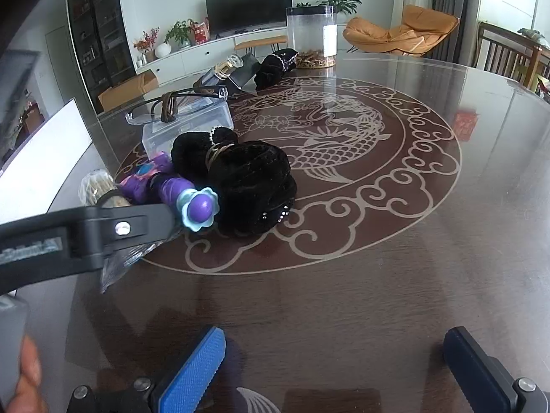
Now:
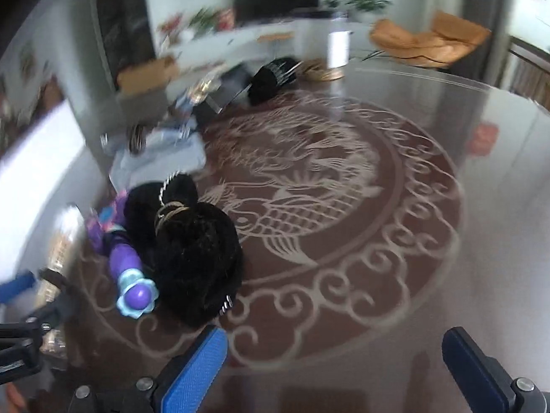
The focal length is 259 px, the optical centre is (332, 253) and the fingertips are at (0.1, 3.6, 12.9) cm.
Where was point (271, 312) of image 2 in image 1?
[325, 216]
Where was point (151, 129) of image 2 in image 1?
[182, 99]
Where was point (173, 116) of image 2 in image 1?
[199, 92]
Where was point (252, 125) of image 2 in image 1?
[268, 101]
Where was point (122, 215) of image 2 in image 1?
[167, 163]
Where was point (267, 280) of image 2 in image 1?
[315, 196]
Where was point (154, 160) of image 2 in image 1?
[187, 125]
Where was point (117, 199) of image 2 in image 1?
[153, 159]
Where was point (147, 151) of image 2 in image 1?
[180, 117]
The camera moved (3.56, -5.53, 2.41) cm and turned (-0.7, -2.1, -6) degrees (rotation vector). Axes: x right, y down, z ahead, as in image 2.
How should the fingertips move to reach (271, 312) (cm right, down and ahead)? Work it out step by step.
Same point in image 1: (325, 216)
Lens distortion: small
Corrected for the turn = (325, 216) rotated by (0.7, 2.1, 6) degrees = (339, 213)
Disparity in y = 213 - 312 = -99 px
Pixels from centre = 213 - 253 = -40 px
Depth = (focal length * move down - pixels from centre * move ahead) / disparity = (259 * (-5.53) - (-40) * 2.41) / (-99) = (-1432.27 - (-96.4)) / (-99) = -1335.87 / (-99) = 13.5 cm
Right of the camera ≈ -3.3 cm
Down from the camera ≈ 3.1 cm
From the fingertips = (right, down, depth) - fingertips = (-3.3, 3.1, 13.5) - (0.1, 3.6, 12.9) = (-3.4, -0.5, 0.6) cm
Would the fingertips close on that exact spot? maybe
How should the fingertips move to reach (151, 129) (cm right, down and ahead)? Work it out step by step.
Same point in image 1: (182, 99)
Lens distortion: too large to triangulate
Depth by eye ≈ 16.8 cm
Right of the camera ≈ -16.1 cm
Down from the camera ≈ -11.0 cm
From the fingertips = (right, down, depth) - fingertips = (-16.1, -11.0, 16.8) - (0.1, 3.6, 12.9) = (-16.2, -14.6, 3.9) cm
Would the fingertips close on that exact spot? no
